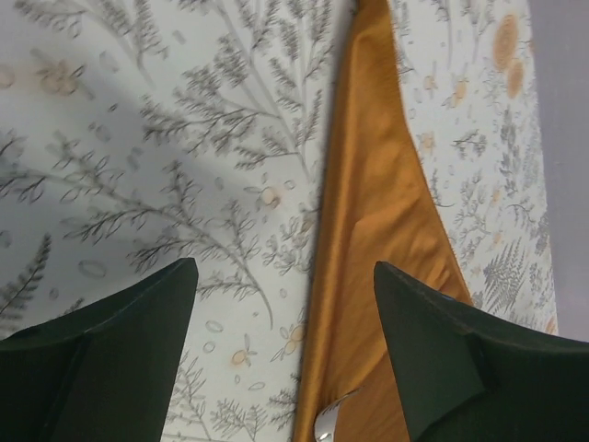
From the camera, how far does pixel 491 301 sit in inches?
16.85

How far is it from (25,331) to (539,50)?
1.345ft

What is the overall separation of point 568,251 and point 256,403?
0.547 meters

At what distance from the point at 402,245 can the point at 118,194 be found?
198 millimetres

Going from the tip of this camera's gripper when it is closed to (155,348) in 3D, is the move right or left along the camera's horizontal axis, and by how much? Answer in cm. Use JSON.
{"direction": "left", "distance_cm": 3.7}

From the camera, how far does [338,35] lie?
0.175 m

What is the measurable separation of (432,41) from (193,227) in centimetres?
18.4

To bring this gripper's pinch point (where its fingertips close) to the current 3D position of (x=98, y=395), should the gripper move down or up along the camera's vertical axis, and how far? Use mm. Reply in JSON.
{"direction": "down", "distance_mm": 17}

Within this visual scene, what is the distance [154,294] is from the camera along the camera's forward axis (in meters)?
0.104

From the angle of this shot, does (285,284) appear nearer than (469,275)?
Yes

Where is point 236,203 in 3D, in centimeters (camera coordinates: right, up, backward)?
(-2.3, 1.0, -16.7)

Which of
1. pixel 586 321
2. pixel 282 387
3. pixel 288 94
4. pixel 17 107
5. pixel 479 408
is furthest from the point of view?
pixel 586 321

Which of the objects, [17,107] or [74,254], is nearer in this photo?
[17,107]

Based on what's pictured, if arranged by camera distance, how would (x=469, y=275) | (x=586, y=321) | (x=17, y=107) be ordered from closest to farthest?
(x=17, y=107) < (x=469, y=275) < (x=586, y=321)

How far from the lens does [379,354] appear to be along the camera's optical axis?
0.291 metres

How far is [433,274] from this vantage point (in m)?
0.309

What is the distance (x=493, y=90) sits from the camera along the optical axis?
0.933 ft

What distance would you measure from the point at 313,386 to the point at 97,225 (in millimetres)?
174

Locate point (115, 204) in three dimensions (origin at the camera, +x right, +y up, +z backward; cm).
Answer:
(-6.4, 0.7, -13.4)

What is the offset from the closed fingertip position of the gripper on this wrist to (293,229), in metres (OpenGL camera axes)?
(0.004, 0.015, -0.044)

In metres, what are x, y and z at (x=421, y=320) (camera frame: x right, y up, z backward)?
(0.036, -0.026, -0.096)

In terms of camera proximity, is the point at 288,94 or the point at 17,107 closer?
the point at 17,107

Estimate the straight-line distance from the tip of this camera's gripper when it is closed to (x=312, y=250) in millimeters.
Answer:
60

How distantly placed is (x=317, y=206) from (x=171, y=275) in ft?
0.332

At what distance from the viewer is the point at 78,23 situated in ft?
0.368

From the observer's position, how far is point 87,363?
2.75 inches

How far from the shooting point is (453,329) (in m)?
0.079
